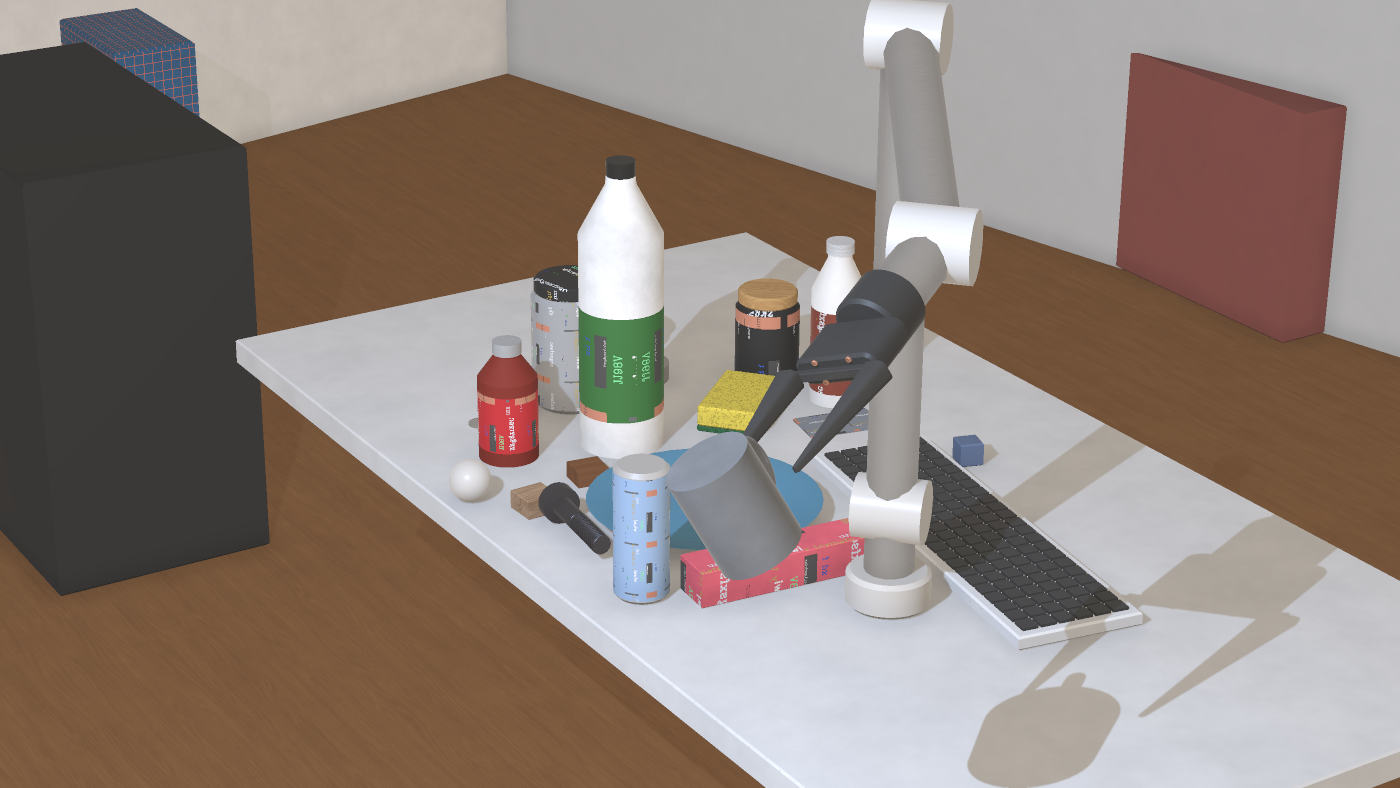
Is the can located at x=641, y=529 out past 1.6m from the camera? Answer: yes
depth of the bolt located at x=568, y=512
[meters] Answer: 2.74m
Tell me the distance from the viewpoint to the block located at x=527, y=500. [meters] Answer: 2.78m
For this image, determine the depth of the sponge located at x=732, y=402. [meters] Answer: 2.98m
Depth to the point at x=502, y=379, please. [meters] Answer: 2.86m
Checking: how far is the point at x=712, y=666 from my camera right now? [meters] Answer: 2.51m
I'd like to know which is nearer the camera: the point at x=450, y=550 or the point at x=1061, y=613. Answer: the point at x=1061, y=613
